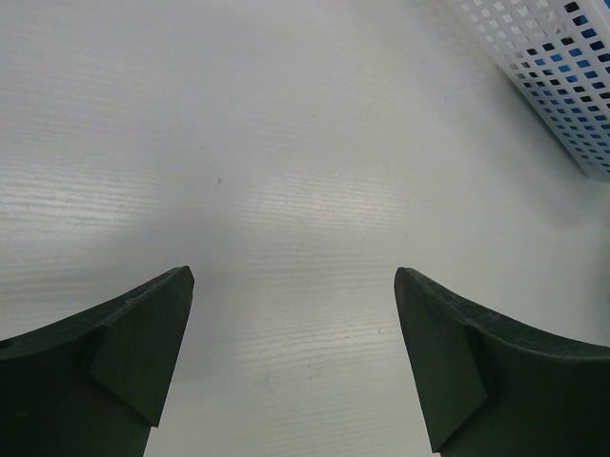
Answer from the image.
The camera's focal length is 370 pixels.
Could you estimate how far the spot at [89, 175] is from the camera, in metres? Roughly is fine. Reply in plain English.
The camera is separated from the spot at [89, 175] by 0.20 metres.
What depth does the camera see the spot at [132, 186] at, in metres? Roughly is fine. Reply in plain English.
The spot at [132, 186] sits 0.21 metres from the camera.
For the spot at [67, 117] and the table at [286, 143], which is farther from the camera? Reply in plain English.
Of the spot at [67, 117] and the table at [286, 143], the one with the larger depth is the table at [286, 143].
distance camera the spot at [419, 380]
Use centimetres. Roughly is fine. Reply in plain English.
Measured from the camera, the spot at [419, 380] is 12 centimetres away.
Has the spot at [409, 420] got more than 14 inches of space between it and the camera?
nope
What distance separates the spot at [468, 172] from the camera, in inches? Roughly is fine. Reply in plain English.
From the lens, the spot at [468, 172] is about 12 inches away.
